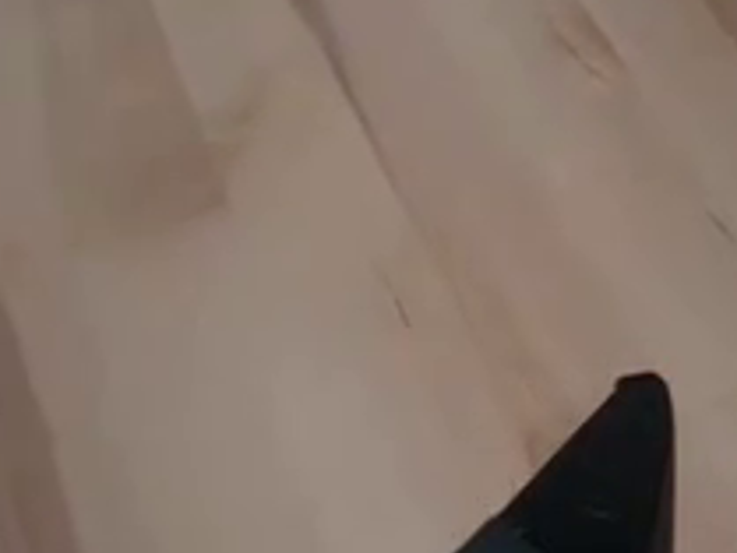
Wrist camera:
1. Which has the larger depth value, the spot at pixel (491, 315) or the spot at pixel (234, 40)?
the spot at pixel (234, 40)
2. Estimate how far the spot at pixel (357, 114) lies from the spot at pixel (149, 371) in the physical scene. I need it in cm.
10.7 centimetres
3. Estimate how far from the lens the spot at pixel (149, 371) is. I need it in cm.
33.0 centimetres
4. Camera distance of the spot at pixel (185, 413)? I need it in cm.
32.2 centimetres
5. How much distance lies between the spot at pixel (114, 184) and the spot at pixel (185, 413), point to point? I need it in cm.
8.5 centimetres
6. what depth is the spot at pixel (357, 114) at
I need it in cm.
38.0 centimetres
7. Looking at this photo, what's the depth of the spot at pixel (89, 248)? I need it in cm.
35.6 centimetres
